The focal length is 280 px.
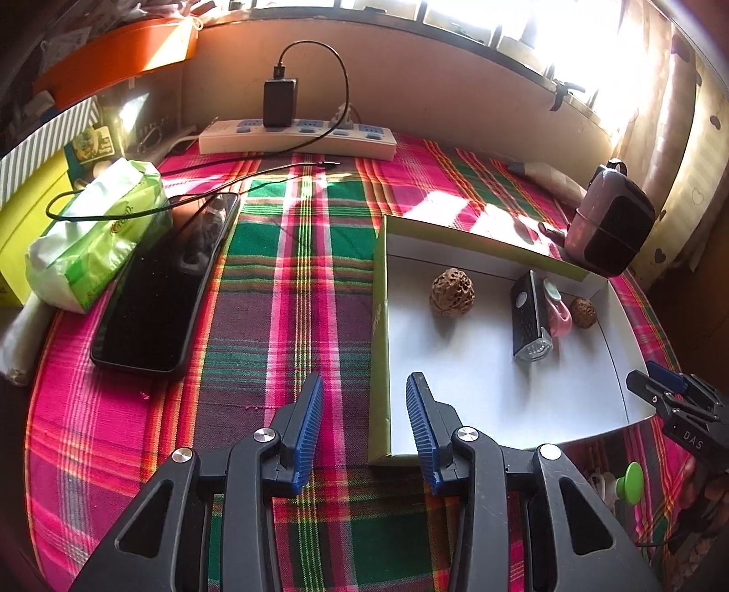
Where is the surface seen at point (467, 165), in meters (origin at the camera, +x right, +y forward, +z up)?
(0.164, 0.384, 0.229)

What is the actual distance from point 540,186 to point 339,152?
0.37m

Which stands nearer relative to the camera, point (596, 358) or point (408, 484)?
point (408, 484)

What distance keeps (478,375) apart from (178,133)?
53.6cm

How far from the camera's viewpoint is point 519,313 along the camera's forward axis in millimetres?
181

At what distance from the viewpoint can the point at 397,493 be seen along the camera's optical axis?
0.371 feet

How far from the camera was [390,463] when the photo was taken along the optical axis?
11.5 centimetres

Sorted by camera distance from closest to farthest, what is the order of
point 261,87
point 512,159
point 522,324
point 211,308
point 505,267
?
point 211,308
point 522,324
point 505,267
point 261,87
point 512,159

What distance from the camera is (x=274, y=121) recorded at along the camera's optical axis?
0.929 ft

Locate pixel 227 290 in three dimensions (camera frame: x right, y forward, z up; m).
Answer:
(-0.088, 0.164, 0.012)

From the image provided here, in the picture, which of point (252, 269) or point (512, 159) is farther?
point (512, 159)

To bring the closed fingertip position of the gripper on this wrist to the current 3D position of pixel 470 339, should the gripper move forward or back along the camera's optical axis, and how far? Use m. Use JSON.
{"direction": "forward", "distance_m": 0.042}

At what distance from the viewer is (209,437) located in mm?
112

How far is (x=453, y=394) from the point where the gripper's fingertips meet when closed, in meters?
0.06

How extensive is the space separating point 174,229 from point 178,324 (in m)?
0.09

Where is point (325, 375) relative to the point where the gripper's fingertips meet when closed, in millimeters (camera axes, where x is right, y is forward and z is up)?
(-20, 12, 0)

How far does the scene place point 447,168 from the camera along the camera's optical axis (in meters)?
0.35

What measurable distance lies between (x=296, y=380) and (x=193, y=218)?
0.16 m

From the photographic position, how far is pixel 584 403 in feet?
0.52

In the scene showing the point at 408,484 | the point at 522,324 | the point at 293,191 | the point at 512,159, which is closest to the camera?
the point at 408,484

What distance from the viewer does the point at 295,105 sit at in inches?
11.02

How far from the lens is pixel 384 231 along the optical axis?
17.3 cm

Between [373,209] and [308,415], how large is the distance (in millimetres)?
196

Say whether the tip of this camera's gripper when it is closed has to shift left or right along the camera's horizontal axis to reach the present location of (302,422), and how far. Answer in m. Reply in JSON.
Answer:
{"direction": "left", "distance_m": 0.020}

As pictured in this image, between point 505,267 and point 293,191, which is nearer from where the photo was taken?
point 505,267

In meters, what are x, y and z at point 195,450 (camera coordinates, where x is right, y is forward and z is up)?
(-0.082, 0.106, -0.068)

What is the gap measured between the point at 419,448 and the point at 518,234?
0.28 m
